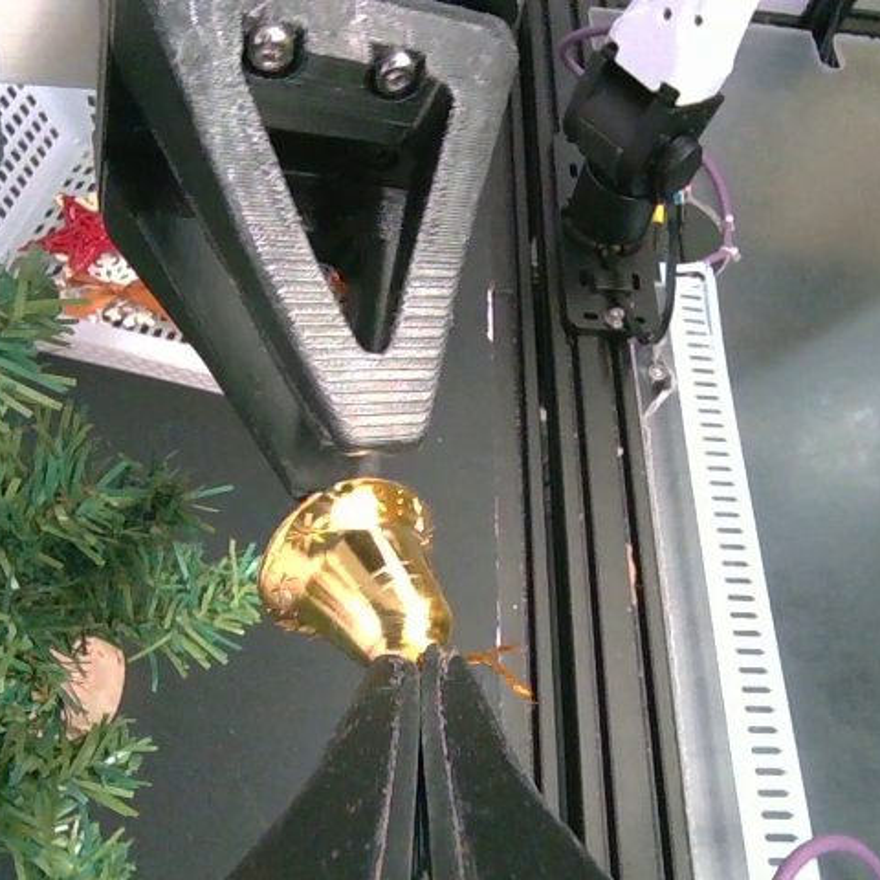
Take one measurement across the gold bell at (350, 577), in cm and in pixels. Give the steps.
Physical span ≈ 3.2 cm
Edge pixels: (260, 597), (432, 559)
Apparent span = √((432 − 260)² + (597 − 559)²) = 176 px
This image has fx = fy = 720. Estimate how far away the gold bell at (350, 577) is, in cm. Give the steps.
Distance = focal length × physical span ÷ apparent span = 720 × 3.2 ÷ 176 = 13.1 cm
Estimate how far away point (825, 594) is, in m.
0.455
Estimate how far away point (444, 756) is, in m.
0.067
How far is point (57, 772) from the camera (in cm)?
18.8
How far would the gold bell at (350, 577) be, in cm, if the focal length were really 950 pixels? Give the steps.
Distance = focal length × physical span ÷ apparent span = 950 × 3.2 ÷ 176 = 17.3 cm
